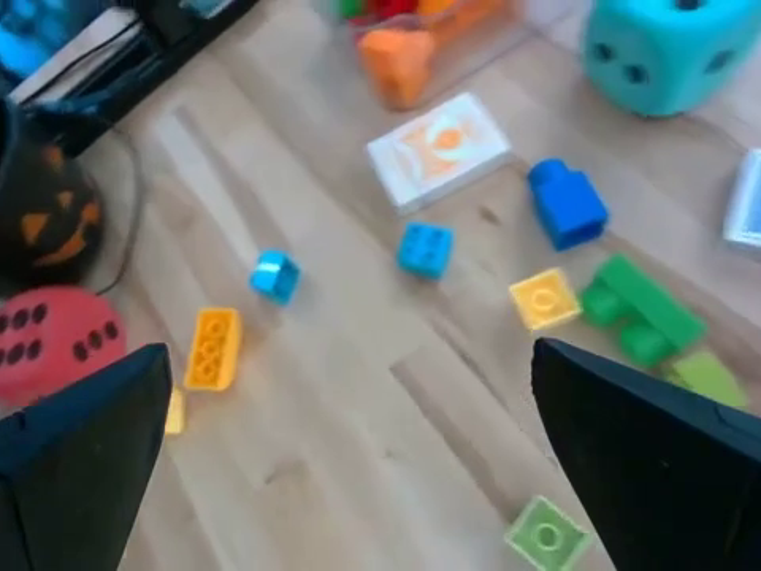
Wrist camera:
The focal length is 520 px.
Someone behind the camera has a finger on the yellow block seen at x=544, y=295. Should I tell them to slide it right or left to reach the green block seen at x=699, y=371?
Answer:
right
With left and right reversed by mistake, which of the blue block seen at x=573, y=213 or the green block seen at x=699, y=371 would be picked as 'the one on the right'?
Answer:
the blue block
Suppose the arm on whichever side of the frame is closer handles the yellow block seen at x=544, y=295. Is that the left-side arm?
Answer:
no
